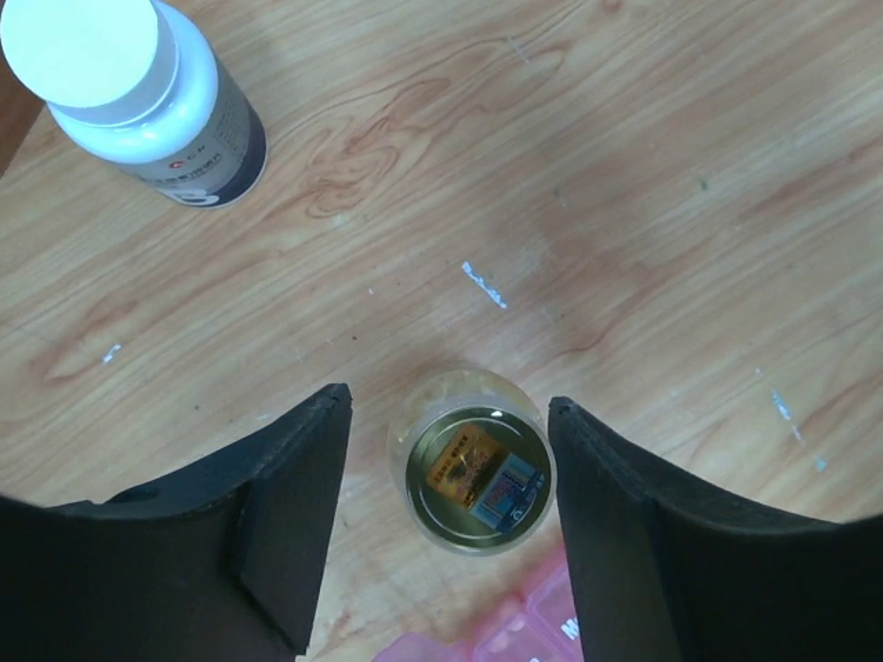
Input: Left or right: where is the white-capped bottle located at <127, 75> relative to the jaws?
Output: left
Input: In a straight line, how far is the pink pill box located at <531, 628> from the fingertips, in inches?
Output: roughly 4.6 in
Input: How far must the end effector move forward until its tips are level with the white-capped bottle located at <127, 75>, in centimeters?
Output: roughly 5.6 cm
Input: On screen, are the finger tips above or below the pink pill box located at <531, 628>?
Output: above
